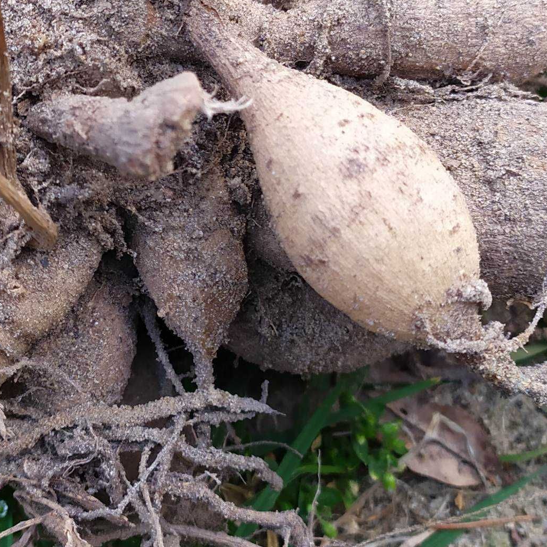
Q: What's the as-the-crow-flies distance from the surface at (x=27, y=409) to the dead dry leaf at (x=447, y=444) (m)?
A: Approximately 0.170 meters
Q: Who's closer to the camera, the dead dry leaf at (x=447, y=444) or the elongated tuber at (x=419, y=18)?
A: The elongated tuber
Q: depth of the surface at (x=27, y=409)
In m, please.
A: Approximately 0.373 meters
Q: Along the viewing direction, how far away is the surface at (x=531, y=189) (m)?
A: Approximately 0.363 meters
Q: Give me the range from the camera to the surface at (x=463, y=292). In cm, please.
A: Approximately 33.0 centimeters
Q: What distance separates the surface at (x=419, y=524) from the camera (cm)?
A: Approximately 43.3 centimeters
